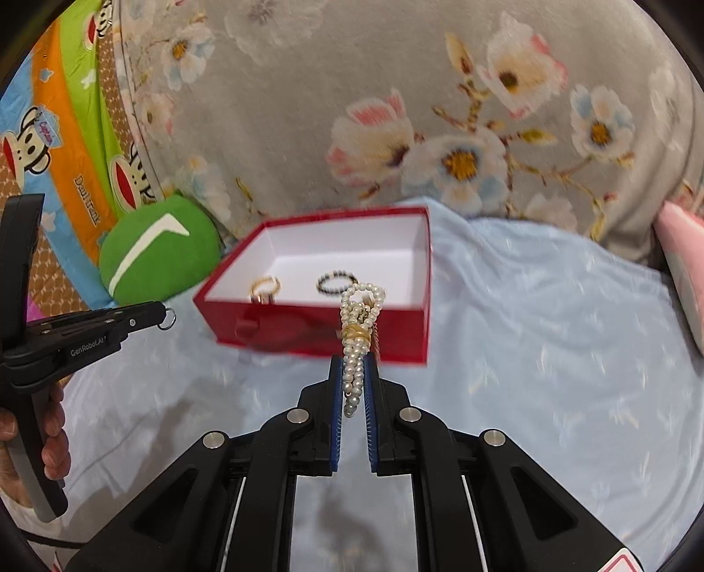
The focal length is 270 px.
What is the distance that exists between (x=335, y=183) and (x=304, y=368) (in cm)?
38.4

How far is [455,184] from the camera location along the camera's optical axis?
47.2cm

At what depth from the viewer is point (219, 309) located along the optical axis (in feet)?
1.125

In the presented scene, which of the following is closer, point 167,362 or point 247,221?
point 167,362

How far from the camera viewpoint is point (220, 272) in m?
0.410

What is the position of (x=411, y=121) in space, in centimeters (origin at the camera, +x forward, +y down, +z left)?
(40.2, -30.7, -10.2)

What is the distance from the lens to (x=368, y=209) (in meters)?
0.460

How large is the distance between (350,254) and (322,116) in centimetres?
27.6

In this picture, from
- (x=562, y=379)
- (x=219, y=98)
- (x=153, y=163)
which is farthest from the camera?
(x=153, y=163)

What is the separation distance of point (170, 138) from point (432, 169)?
0.621 m

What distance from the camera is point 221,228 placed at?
66.3 centimetres

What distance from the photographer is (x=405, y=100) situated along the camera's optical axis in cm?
37.4

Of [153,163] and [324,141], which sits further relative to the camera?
[153,163]

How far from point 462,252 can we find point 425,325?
0.222 metres

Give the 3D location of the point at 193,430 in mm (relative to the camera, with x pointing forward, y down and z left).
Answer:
(265, 167, 199)

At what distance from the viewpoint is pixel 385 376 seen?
0.310 m

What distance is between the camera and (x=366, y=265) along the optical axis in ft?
1.591
